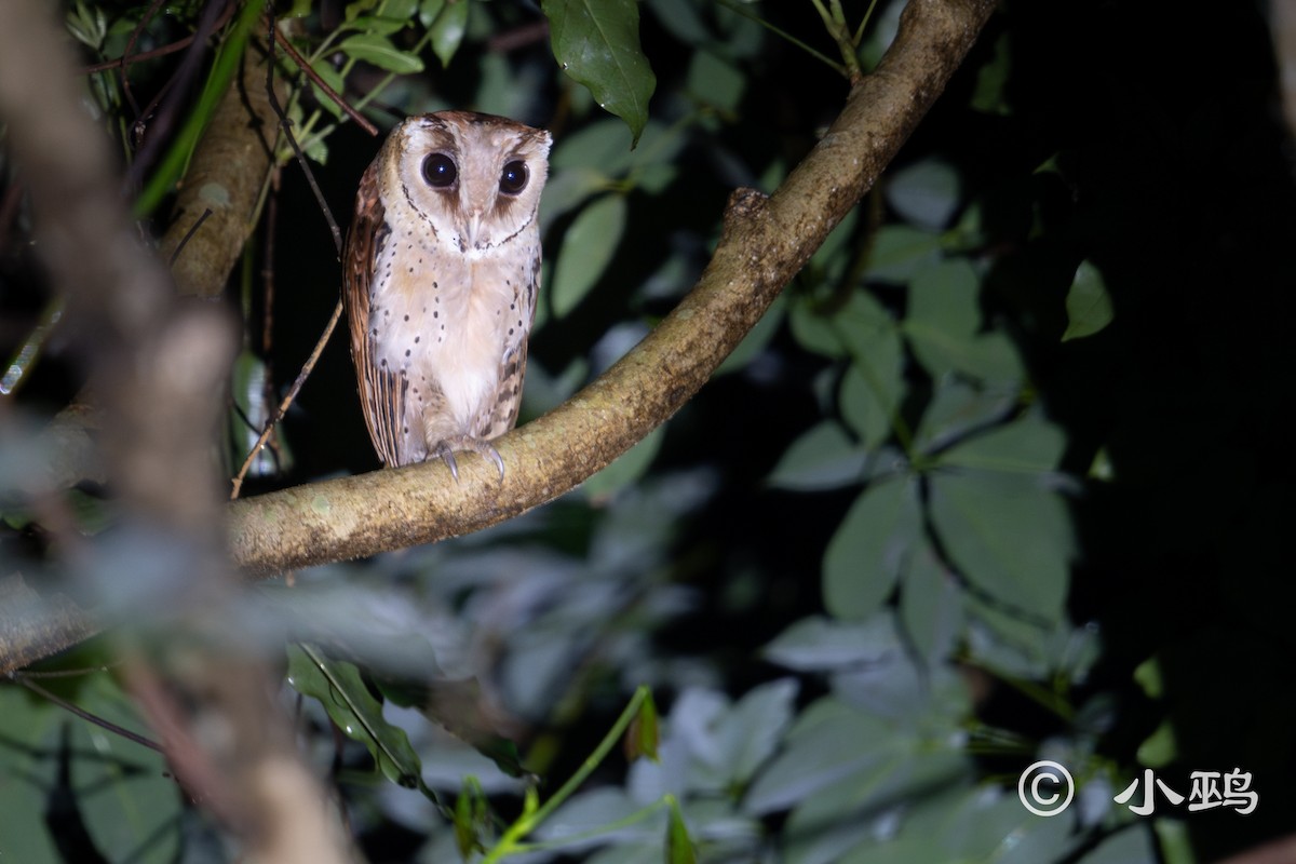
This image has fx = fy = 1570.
<question>Find the distance between the green leaf at (x=1006, y=538) and the camera.</question>
<answer>From where the picture was taken, the green leaf at (x=1006, y=538) is about 104.4 cm away.</answer>
<question>How wide is the green leaf at (x=1006, y=538) from the gripper's point of view?</question>
<answer>The physical width of the green leaf at (x=1006, y=538) comes out to 8.2 cm.</answer>
<question>What would a ruler say the green leaf at (x=1006, y=538) is, lengthwise?</question>
<answer>A ruler laid along the green leaf at (x=1006, y=538) would read about 12.0 cm.</answer>
